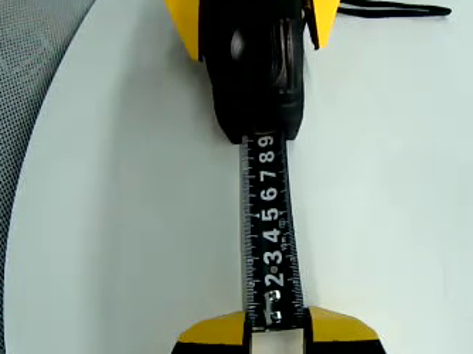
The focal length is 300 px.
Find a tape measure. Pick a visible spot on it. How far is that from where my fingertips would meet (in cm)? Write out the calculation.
Where the fingertips would meet: at (289, 308), depth ≈ 12.5 cm
Tape measure: at (274, 302), depth ≈ 11.6 cm
Ahead = object depth - fingertip depth = 11.6 - 12.5 = -0.9 cm
Right of the fingertips ≈ -0.7 cm
Down from the fingertips ≈ -0.8 cm
Straight-line distance = sqrt(ahead^2 + right^2 + down^2) = sqrt((-0.9)^2 + (-0.7)^2 + (-0.8)^2) = 1.4 cm
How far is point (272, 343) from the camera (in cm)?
11.9
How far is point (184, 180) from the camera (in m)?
0.155
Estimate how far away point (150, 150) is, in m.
0.164
